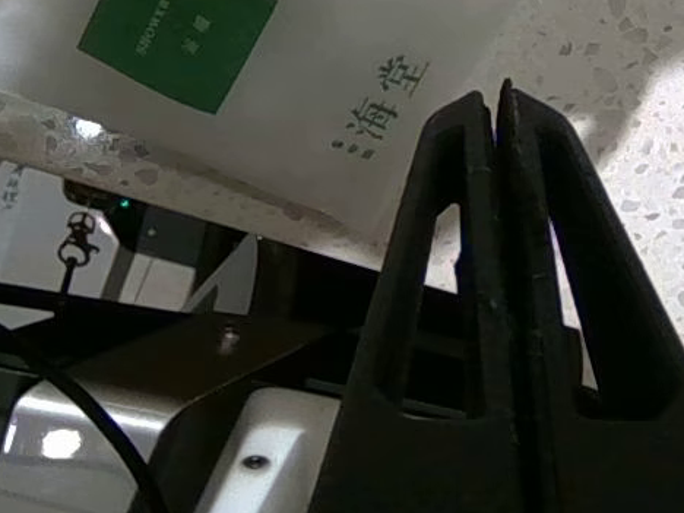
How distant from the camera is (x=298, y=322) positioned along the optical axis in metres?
0.42

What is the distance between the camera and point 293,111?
0.18m

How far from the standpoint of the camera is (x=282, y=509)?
0.39 meters

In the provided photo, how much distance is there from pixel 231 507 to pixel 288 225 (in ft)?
0.68

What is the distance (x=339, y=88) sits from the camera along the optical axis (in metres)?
0.18

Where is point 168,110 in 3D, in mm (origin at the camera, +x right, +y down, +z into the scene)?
(-33, -28, 183)

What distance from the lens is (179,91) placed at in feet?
0.59

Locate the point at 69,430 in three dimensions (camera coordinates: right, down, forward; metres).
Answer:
(-0.096, 0.061, 0.354)

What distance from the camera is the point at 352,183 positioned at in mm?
199

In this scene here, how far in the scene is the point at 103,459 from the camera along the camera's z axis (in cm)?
36.4

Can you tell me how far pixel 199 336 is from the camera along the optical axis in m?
0.39

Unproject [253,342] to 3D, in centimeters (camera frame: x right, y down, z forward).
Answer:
(-3.5, 3.4, 39.8)

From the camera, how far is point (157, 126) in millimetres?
185
